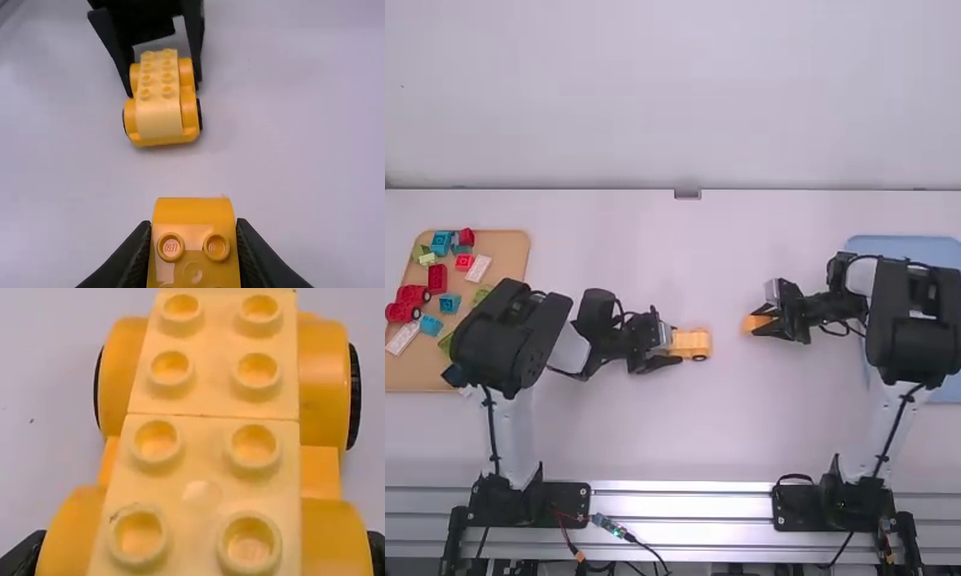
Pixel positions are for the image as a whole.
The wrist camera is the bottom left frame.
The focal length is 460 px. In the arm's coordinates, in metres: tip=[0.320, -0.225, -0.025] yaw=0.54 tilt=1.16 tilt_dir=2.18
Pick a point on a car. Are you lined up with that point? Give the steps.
Car: at (205, 494)
Where the gripper would land if lowered vertically: (199, 558)
Offset right in the picture ~ 0.005 m
Offset up in the picture ~ -0.001 m
Picture right, in the arm's axes = (cos(yaw), sin(yaw)) = (cos(0.54), sin(0.54)) = (0.858, 0.514)
Picture up, in the arm's axes = (-sin(yaw), cos(yaw)) = (-0.514, 0.858)
Move = offset right * picture right + offset up * picture up = 0.005 * (0.858, 0.514) + (-0.001) * (-0.514, 0.858) = (0.005, 0.002) m
New position = tip + move = (0.320, -0.225) + (0.005, 0.002) = (0.325, -0.223) m
Length of the move = sqrt(0.005**2 + 0.002**2) = 0.005 m
Lined up (within 0.02 m)? 0.005 < 0.02, so yes
